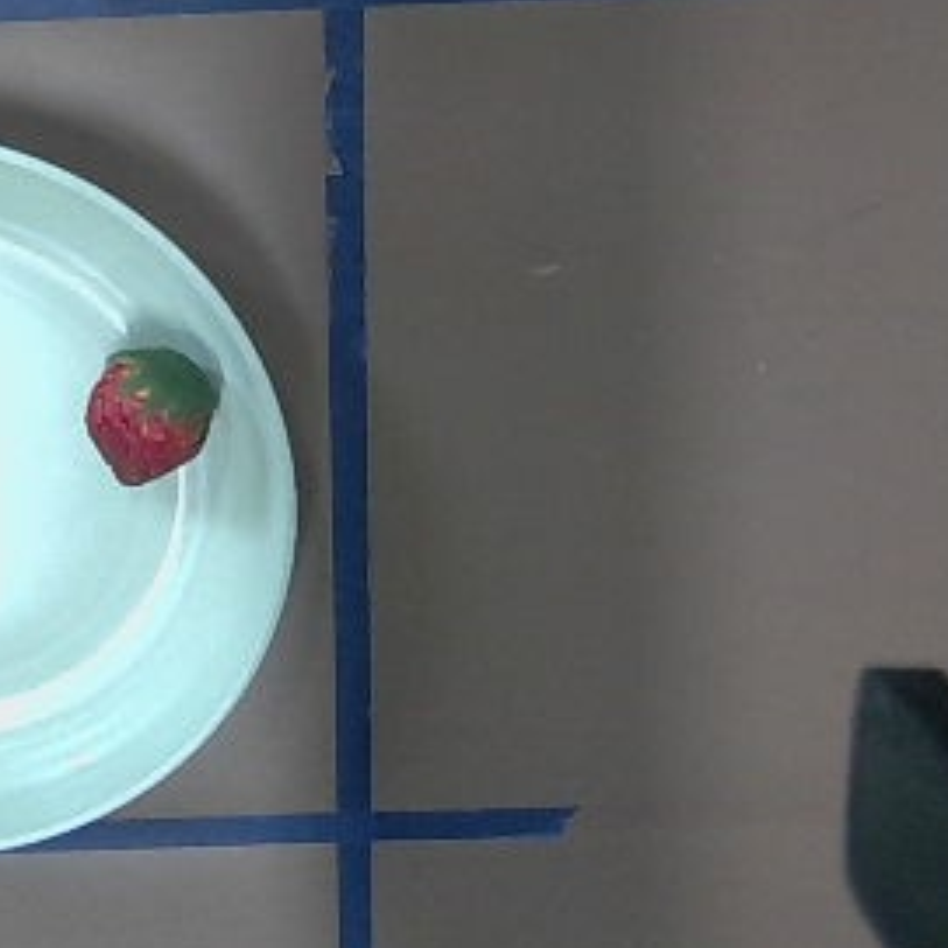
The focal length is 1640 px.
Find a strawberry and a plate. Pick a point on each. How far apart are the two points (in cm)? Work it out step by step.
Strawberry: at (152, 404), depth ≈ 39.3 cm
Plate: at (50, 631), depth ≈ 43.9 cm
Gap across the image ≈ 7.0 cm
Depth gap = 43.9 − 39.3 = 4.6 cm
Distance = √(gap across the image² + depth gap²) = √(7.0² + 4.6²) = 8.4 cm
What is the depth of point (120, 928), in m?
0.476
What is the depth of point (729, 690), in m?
0.450
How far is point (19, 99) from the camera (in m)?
0.403
